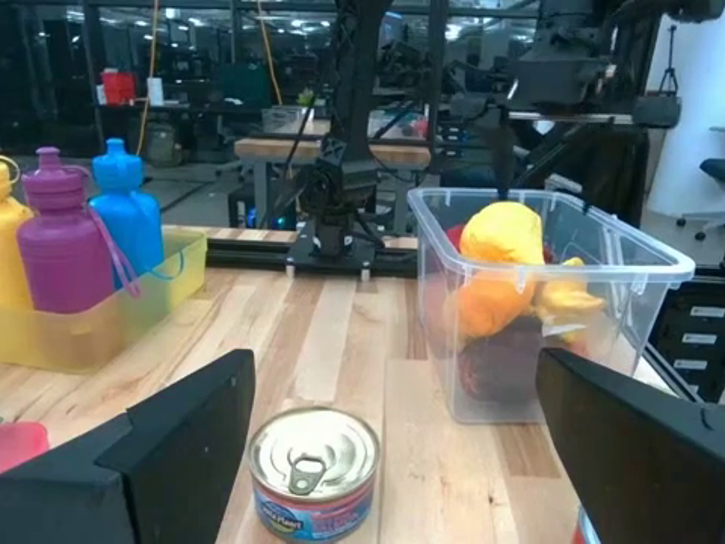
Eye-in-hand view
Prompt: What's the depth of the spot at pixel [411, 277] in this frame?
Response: 71.3 cm.

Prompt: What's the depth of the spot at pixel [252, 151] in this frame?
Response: 193.6 cm.

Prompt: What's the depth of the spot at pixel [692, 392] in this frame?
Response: 46.6 cm.

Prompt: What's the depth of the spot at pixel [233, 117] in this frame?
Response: 435.9 cm.

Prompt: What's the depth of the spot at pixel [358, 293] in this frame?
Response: 65.9 cm.

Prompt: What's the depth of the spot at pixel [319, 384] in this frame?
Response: 46.2 cm.

